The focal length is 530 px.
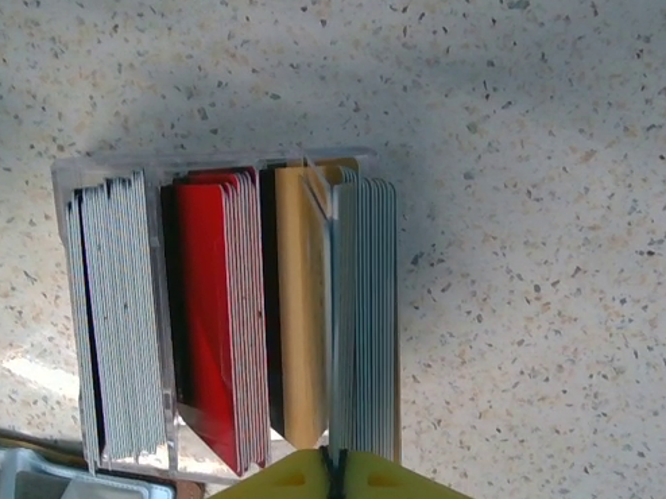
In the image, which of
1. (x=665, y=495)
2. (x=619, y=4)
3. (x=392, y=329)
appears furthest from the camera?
(x=665, y=495)

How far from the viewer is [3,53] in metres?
0.205

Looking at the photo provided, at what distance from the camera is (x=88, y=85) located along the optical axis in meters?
0.204

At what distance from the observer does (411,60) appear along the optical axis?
19.6 cm

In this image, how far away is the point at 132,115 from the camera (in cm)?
20.5

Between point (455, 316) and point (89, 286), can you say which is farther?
point (455, 316)

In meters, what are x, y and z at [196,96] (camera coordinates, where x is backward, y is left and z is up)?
(-0.202, 0.052, 0.057)

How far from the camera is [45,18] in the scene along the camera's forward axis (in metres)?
0.202

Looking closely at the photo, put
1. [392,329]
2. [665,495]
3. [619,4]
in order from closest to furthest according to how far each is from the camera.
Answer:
[392,329], [619,4], [665,495]

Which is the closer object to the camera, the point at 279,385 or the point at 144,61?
the point at 279,385

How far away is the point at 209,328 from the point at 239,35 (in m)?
0.111

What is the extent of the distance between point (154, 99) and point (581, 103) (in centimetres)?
15.8

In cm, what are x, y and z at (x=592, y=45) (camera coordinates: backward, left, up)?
(-19.1, -9.2, 7.2)

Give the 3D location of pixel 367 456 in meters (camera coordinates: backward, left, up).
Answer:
(-0.084, -0.006, -0.034)

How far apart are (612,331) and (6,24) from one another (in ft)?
0.854

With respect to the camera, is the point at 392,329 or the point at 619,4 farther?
the point at 619,4

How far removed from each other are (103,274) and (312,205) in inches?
2.64

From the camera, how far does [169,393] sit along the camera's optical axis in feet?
0.518

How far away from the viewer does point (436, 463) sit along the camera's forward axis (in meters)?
0.215

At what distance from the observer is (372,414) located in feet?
0.441

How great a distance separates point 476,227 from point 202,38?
0.124 m

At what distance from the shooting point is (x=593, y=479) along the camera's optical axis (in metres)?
0.211

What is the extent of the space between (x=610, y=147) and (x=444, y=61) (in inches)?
2.69
